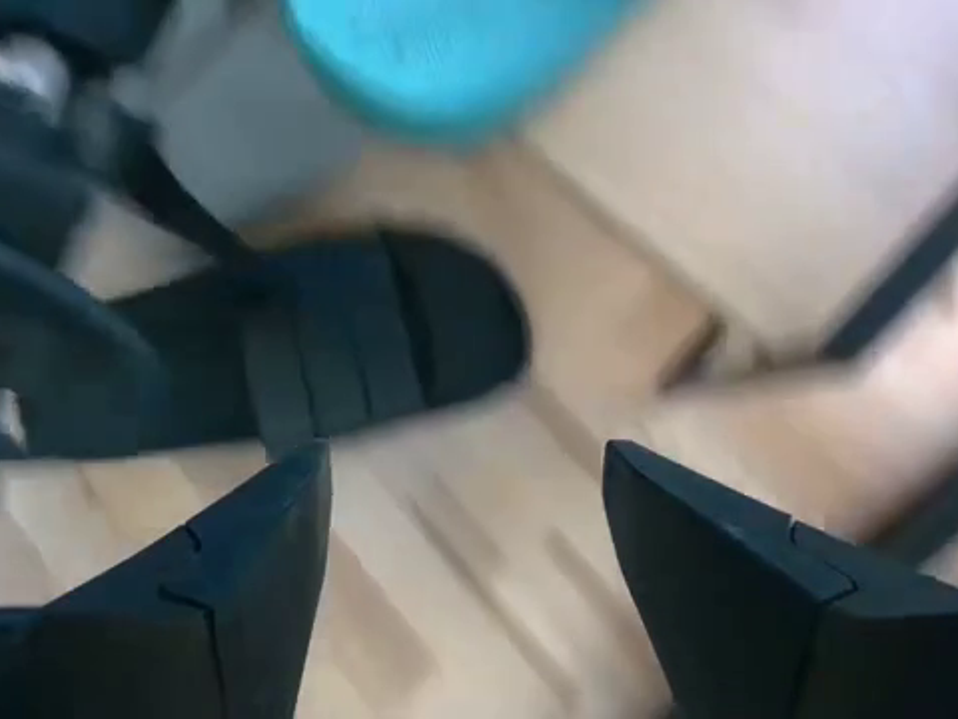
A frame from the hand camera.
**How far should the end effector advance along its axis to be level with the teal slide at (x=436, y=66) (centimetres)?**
Approximately 8.7 centimetres.

